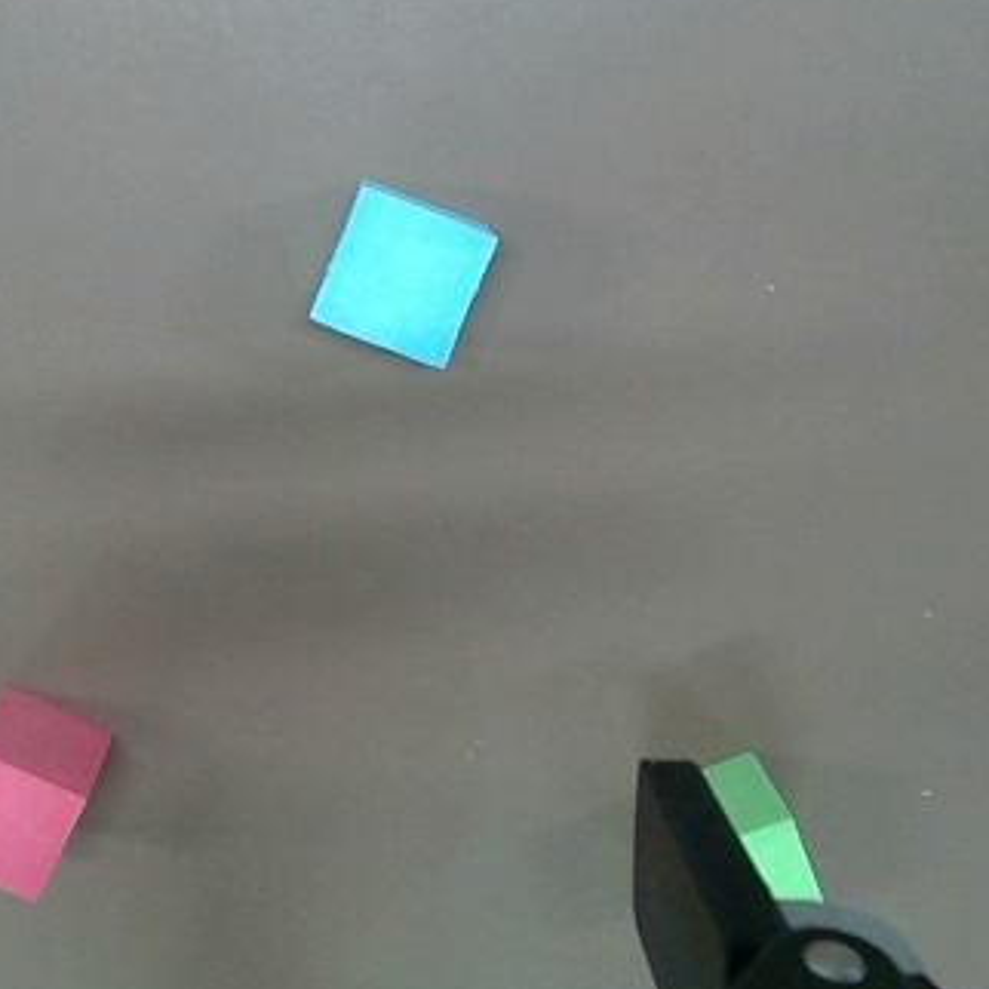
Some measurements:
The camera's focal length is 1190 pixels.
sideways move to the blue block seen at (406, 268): right 2.7cm
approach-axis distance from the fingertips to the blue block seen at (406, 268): 33.3cm
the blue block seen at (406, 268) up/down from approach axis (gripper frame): up 6.1cm
